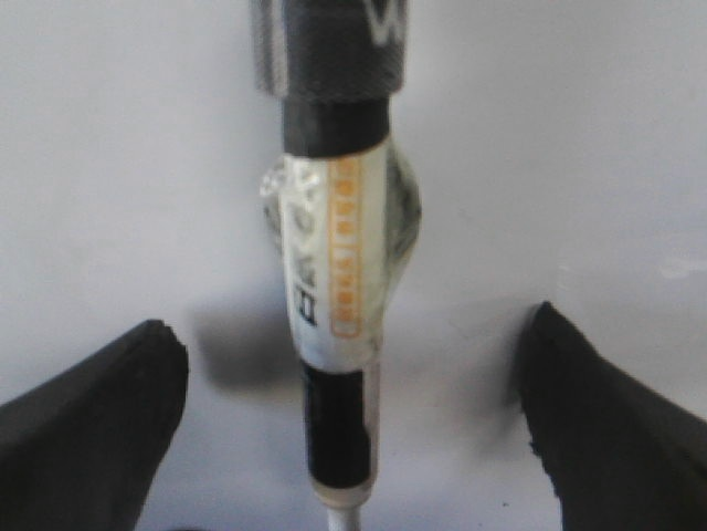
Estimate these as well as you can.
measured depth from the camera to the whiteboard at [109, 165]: 0.107 m
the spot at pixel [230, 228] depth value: 0.112 m
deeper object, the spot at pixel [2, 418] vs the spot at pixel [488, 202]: the spot at pixel [488, 202]
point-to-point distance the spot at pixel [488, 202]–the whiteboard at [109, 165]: 0.075 m
